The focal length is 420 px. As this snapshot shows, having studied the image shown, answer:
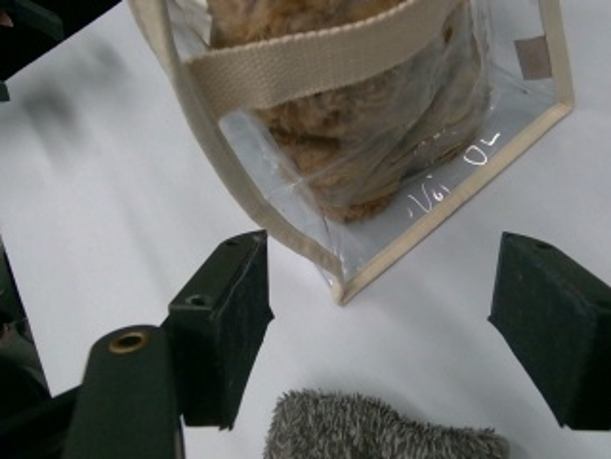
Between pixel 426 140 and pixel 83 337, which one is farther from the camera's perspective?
pixel 83 337

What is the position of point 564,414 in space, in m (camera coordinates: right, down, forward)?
(0.047, 0.034, 0.071)

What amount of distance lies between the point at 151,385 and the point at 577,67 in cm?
32.8

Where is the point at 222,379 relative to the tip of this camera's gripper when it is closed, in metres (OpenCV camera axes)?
(-0.033, 0.017, -0.038)

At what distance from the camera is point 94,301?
32.4 cm

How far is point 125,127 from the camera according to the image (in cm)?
42.1

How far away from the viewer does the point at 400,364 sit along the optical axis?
0.22 m

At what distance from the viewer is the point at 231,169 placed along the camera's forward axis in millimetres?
162

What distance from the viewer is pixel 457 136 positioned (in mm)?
252

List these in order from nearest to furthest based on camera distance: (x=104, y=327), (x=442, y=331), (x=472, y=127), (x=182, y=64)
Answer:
(x=182, y=64) → (x=442, y=331) → (x=472, y=127) → (x=104, y=327)

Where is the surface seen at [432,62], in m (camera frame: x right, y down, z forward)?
(0.056, -0.074, 0.178)

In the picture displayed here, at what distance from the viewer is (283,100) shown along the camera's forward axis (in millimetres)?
141

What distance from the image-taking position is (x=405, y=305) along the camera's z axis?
238 millimetres

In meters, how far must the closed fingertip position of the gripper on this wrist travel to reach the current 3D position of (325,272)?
0.16

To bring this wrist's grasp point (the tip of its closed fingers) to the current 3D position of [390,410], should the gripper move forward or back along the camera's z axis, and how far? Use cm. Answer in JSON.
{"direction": "forward", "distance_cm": 7.5}

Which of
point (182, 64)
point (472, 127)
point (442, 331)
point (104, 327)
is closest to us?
point (182, 64)

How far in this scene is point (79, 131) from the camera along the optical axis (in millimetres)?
444

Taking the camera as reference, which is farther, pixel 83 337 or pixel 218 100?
pixel 83 337

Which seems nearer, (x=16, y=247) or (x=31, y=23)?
(x=16, y=247)

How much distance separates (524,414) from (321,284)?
0.13 m

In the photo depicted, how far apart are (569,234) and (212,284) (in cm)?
22.1

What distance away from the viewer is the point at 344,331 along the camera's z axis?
24.4cm

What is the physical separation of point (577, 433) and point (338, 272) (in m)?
0.14

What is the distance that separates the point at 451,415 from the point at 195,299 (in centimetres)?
17.9

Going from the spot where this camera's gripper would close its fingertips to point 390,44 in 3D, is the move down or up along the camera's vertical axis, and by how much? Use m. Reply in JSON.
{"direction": "up", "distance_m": 0.069}

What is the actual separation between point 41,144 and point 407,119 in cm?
41.5

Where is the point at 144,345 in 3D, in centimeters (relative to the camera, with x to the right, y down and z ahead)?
(-2.5, 1.8, 6.8)
